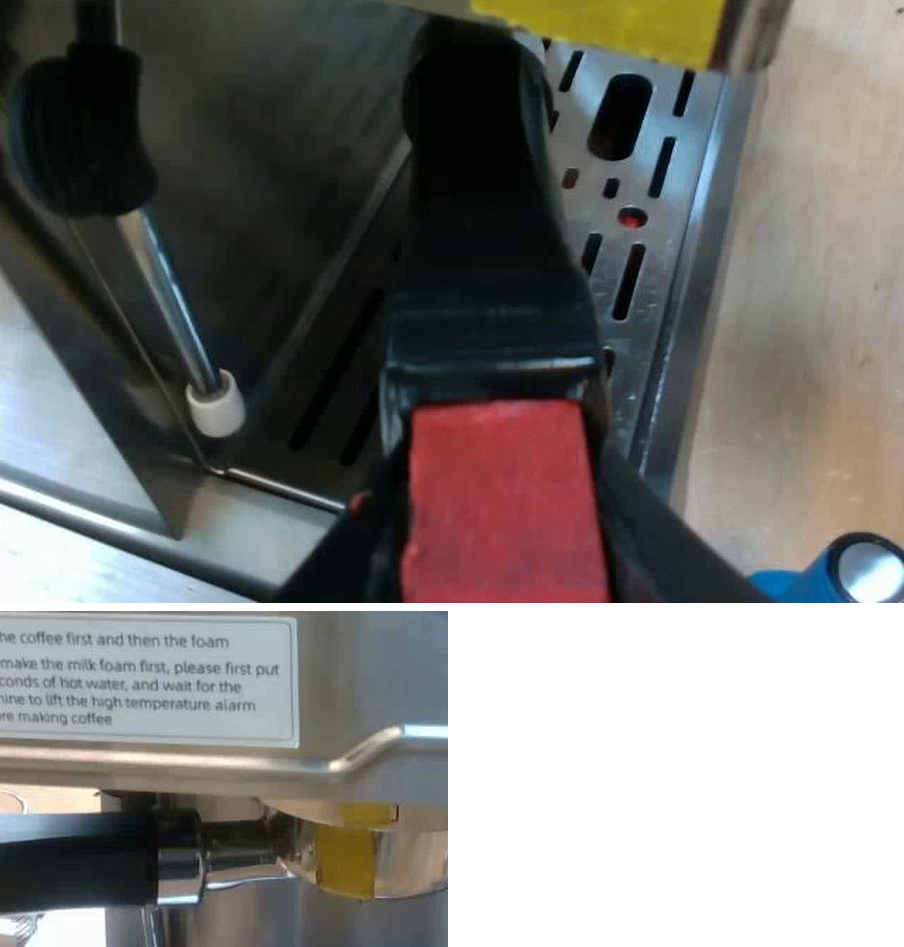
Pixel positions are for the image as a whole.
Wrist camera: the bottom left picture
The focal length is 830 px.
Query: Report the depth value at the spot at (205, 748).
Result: 0.158 metres or so.
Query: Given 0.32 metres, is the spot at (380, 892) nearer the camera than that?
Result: Yes.
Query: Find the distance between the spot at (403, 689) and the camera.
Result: I'd say 0.145 metres.
